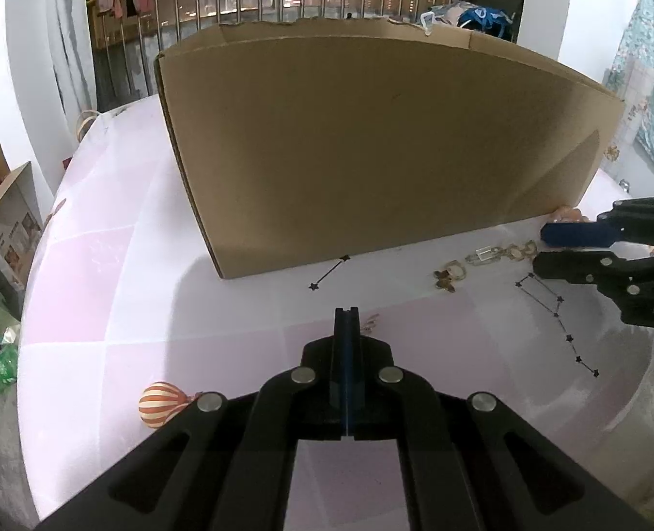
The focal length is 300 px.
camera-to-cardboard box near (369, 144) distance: 11.1 centimeters
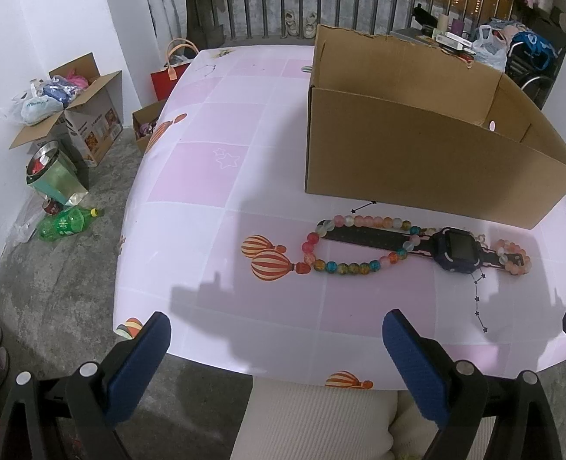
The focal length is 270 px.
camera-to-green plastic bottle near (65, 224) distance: 77.2 centimeters
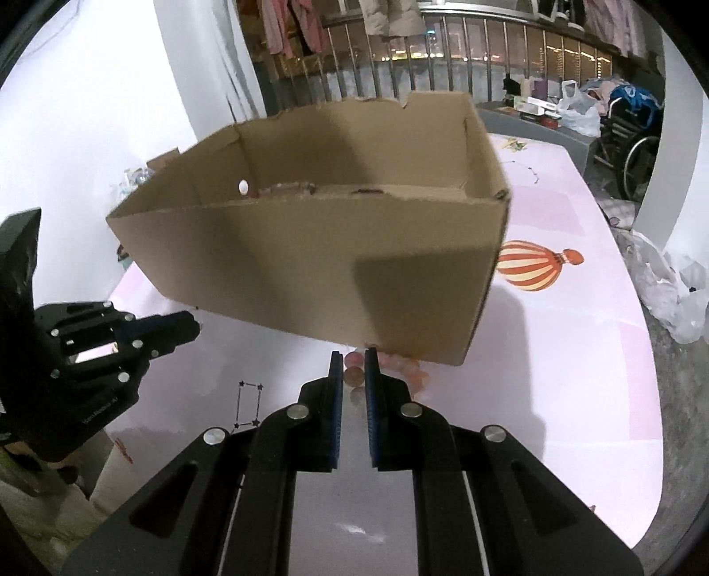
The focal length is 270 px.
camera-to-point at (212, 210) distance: 10.5 centimeters
